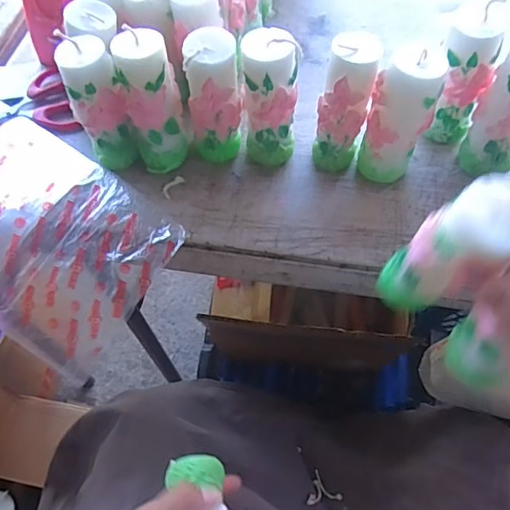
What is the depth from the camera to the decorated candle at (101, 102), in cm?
39.0
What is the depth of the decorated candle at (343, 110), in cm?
37.9
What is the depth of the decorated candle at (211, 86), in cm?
38.4
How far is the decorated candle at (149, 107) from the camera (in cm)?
38.6
